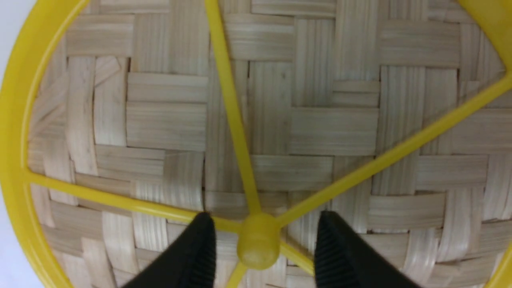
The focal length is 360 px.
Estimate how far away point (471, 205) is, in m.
0.128
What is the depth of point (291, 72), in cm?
12.0
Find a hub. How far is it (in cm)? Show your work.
Position in the image: (258, 237)
Opposite edges: (258, 213), (258, 269)
Size in pixels = 269 - 213 = 56 px
Physical size: about 1.9 cm
Depth = focal length * physical size / size in pixels = 360 * 1.9 / 56 = 12.2 cm
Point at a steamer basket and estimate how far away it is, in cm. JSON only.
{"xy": [356, 75], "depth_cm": 12.0}
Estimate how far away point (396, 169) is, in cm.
12.6
